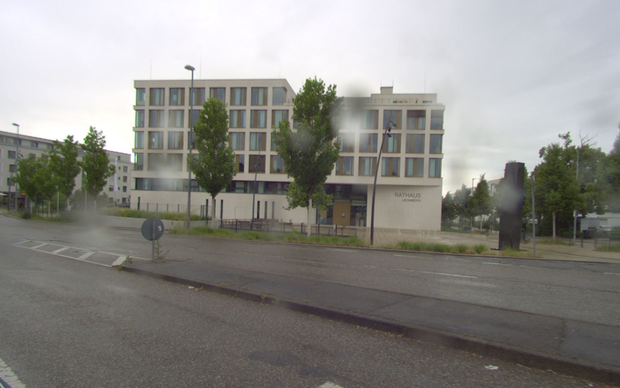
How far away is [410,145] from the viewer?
178ft

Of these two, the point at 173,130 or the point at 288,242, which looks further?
the point at 173,130

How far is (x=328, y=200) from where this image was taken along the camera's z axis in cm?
3390

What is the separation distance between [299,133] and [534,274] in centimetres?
1344

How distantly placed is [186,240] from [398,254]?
1091 cm

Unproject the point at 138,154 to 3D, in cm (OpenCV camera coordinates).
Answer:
(-2653, -592, 6029)

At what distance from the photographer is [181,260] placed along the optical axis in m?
11.6

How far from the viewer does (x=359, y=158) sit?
181 ft

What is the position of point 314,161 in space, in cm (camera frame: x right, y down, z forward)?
(20, -154, 1890)

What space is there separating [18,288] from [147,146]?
5700 cm

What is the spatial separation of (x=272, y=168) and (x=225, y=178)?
3432 centimetres

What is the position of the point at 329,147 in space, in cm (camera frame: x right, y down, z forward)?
(106, -241, 2067)

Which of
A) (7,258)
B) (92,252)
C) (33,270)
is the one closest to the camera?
(33,270)

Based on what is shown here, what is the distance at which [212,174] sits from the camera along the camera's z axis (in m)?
22.5

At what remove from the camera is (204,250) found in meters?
14.8

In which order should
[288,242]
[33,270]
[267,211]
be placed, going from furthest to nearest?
[267,211] > [288,242] > [33,270]

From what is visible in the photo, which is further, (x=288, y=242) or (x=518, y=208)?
(x=518, y=208)

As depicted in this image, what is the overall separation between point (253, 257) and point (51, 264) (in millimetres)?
5586

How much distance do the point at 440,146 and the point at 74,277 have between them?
5145 cm

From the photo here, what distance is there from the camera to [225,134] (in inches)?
917

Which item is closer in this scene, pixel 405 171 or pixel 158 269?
pixel 158 269

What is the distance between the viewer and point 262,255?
43.3ft

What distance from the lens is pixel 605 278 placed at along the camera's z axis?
28.4 ft
